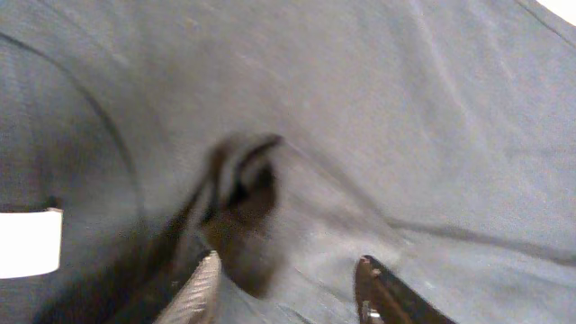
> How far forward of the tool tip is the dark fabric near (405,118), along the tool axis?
13.8 centimeters.
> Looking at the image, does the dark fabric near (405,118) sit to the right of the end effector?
Yes.
